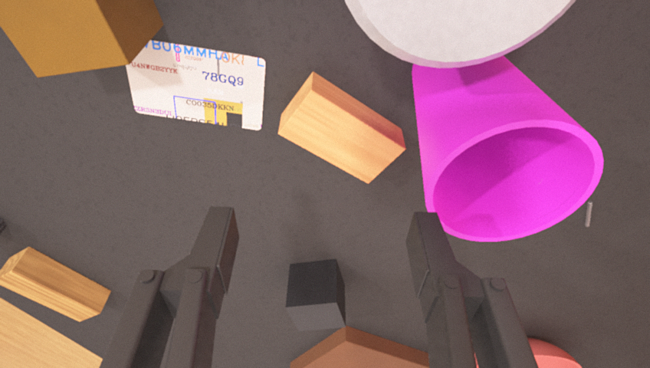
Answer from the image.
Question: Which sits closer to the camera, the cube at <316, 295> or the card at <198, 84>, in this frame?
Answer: The card, it seems.

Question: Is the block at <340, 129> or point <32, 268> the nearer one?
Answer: The block at <340, 129>, it seems.

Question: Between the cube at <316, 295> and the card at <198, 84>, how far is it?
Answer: ~209 millimeters

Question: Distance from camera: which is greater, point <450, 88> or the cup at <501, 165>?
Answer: That's the cup at <501, 165>.

